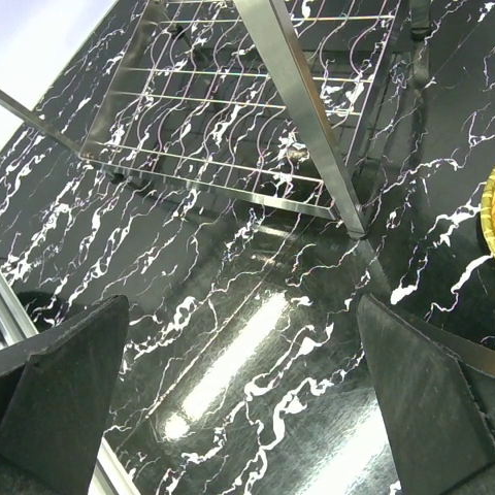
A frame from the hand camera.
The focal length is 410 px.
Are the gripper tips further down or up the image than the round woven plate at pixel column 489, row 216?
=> Down.
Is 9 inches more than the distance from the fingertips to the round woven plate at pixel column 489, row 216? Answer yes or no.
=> No.
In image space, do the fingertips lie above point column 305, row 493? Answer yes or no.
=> Yes.
